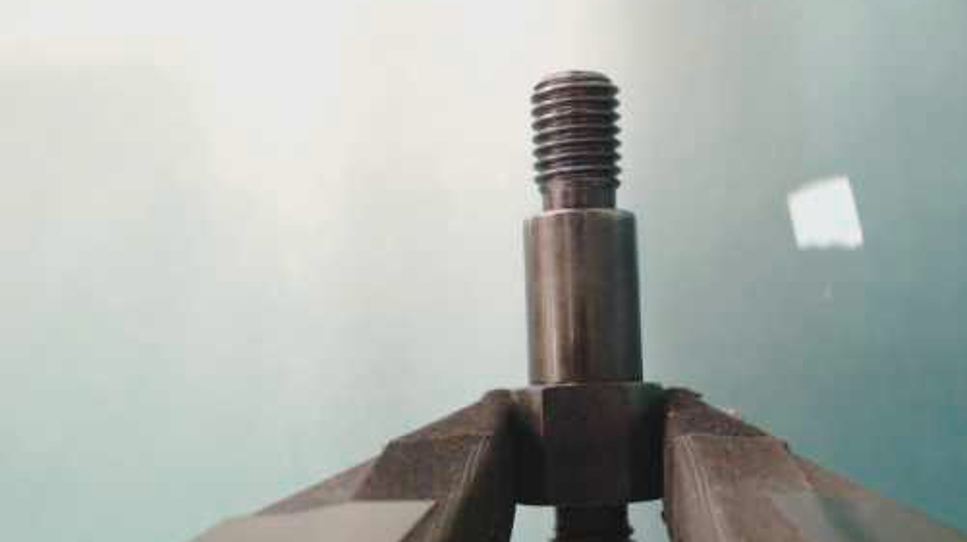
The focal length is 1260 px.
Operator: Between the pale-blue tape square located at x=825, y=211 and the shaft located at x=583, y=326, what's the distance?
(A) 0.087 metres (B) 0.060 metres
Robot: (A)
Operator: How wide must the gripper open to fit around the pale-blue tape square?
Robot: 0.012 metres.
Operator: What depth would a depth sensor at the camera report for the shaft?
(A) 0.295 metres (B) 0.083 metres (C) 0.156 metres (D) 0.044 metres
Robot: (C)
